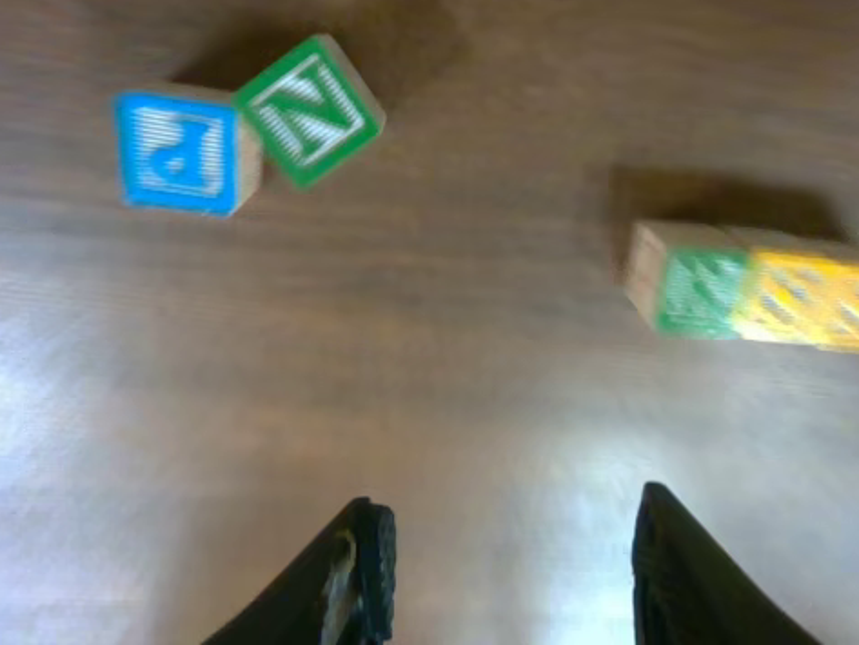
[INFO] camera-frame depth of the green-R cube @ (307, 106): 17 centimetres
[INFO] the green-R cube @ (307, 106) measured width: 3 centimetres
